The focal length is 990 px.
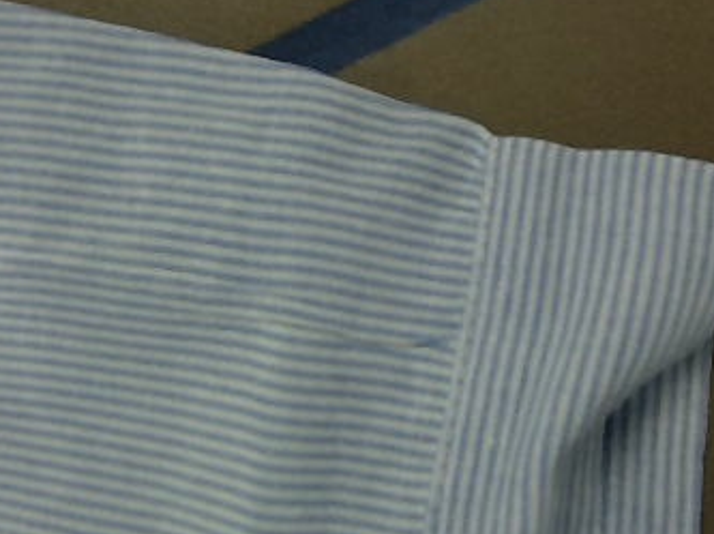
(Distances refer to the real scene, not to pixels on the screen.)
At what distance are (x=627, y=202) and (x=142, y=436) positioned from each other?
9.2 centimetres

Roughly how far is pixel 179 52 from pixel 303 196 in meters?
0.03

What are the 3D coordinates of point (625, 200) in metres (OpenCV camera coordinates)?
(0.043, -0.011, 0.159)

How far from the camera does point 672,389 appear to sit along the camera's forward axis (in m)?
0.16

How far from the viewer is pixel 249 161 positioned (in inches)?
6.75

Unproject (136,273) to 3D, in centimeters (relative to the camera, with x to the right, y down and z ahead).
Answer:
(-3.9, 0.1, 17.6)

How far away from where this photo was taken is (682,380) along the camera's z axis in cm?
16.3

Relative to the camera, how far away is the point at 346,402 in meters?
0.17

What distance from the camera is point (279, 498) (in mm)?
165

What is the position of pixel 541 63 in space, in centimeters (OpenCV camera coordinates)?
(3.1, -3.4, 16.6)

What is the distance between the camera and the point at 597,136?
0.17m

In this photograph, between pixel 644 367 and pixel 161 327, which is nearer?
pixel 644 367

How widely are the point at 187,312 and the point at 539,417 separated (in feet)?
0.21

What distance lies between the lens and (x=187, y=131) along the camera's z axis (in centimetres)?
17.3

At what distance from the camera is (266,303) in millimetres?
171

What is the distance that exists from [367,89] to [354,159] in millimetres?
12

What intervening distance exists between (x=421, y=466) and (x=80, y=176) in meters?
0.08

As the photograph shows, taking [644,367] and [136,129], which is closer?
[644,367]

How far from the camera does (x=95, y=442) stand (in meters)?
0.18

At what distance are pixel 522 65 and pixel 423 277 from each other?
39 mm
